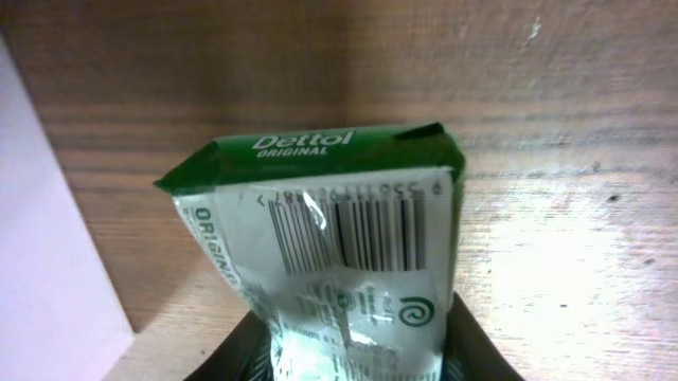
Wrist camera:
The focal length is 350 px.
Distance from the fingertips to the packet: 0.05 m.
